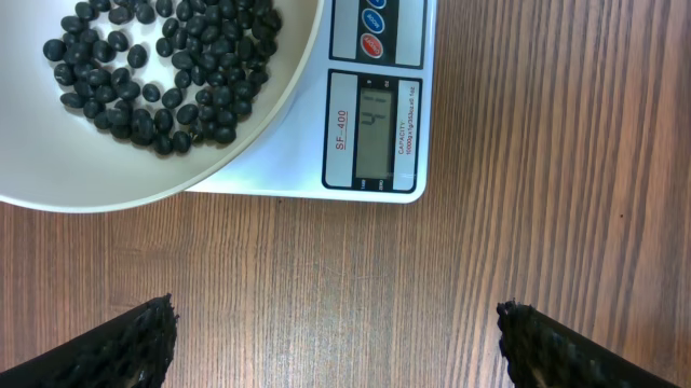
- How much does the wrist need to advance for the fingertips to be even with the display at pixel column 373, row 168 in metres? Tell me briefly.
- 0.118 meters.
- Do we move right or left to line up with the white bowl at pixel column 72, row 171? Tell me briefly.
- My answer: left.
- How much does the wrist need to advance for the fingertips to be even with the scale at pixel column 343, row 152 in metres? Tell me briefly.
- Approx. 0.120 meters.
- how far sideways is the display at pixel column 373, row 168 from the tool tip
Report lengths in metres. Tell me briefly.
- Looks like 0.016 meters to the right.
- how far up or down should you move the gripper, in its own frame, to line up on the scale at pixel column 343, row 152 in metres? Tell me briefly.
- It's 0.006 meters up.
